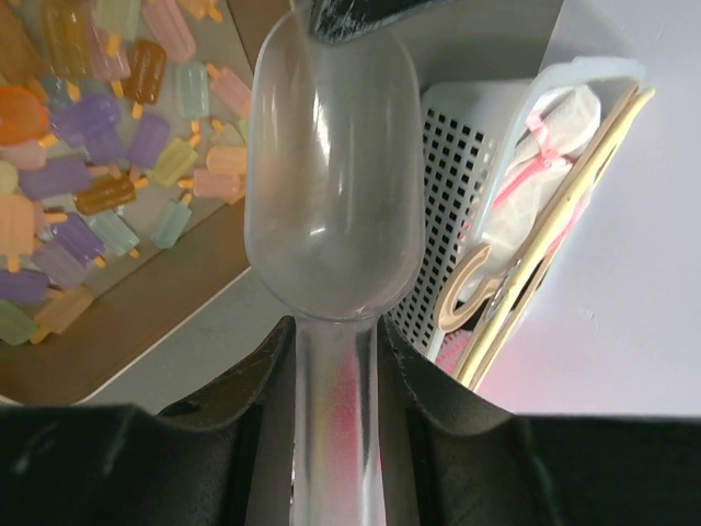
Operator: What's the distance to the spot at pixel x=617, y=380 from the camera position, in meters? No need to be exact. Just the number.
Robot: 0.53
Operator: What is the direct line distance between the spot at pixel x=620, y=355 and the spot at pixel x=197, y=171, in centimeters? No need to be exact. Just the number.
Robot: 52
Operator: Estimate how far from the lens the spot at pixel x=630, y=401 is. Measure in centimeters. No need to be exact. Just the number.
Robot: 52
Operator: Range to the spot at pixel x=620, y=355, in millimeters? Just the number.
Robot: 517
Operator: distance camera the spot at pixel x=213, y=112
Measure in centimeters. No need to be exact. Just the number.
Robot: 23
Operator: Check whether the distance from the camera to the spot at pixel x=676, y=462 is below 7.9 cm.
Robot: Yes
